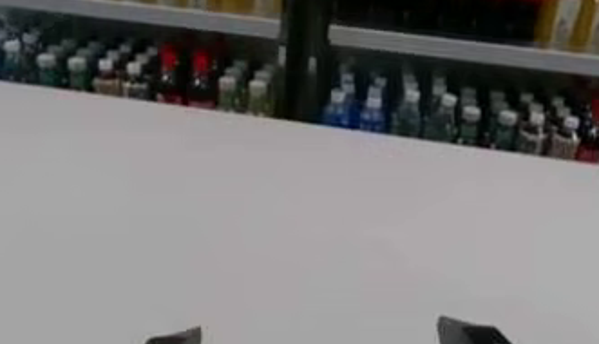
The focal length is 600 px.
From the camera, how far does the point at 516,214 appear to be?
1.671ft

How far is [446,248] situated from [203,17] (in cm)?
97.7

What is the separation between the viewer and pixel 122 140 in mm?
569

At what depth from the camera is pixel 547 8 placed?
1.244m

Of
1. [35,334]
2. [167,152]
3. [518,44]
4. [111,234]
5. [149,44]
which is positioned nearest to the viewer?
[35,334]

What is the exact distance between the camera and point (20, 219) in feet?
1.463

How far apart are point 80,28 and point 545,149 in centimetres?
120.0

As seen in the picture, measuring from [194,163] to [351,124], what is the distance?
879 millimetres

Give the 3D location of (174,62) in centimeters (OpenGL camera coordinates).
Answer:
(-28.5, 24.8, -138.9)

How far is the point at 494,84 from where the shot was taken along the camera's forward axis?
1511 millimetres

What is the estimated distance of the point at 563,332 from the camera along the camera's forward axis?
38.5cm

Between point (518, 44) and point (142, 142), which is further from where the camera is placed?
point (518, 44)

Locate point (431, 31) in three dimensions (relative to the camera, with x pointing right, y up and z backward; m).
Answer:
(0.277, 0.293, -1.274)

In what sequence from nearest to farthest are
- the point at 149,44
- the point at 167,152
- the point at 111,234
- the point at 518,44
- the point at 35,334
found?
the point at 35,334
the point at 111,234
the point at 167,152
the point at 518,44
the point at 149,44

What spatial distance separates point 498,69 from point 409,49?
37.0 cm

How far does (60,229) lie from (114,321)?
10.9 cm

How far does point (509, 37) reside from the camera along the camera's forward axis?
128.1 centimetres

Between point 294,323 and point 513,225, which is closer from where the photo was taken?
point 294,323

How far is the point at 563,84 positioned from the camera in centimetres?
148.1

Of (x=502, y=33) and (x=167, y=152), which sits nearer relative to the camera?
(x=167, y=152)

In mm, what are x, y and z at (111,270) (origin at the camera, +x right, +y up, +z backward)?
(-128, -67, -404)

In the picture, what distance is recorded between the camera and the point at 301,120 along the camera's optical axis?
51.59 inches

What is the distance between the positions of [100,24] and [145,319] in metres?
1.390
